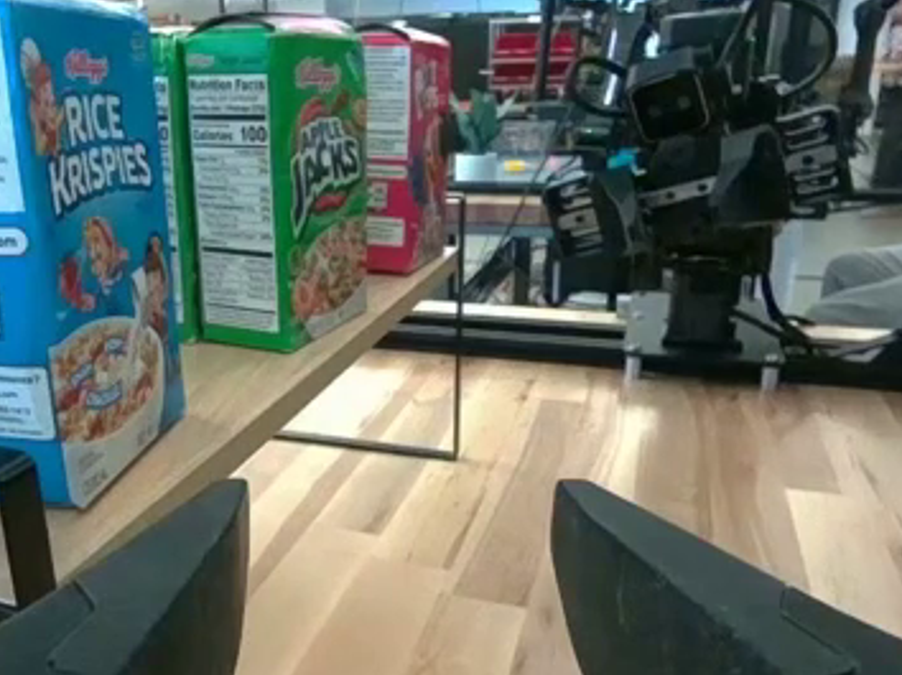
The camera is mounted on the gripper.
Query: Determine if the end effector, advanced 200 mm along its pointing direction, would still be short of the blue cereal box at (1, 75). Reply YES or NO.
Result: NO
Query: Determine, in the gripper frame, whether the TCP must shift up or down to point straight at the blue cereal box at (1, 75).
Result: up
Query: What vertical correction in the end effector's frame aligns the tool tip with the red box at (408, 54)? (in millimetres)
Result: 66 mm up
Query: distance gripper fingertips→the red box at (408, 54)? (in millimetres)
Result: 349 mm
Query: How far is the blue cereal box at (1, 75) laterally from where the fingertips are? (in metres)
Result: 0.080 m to the left
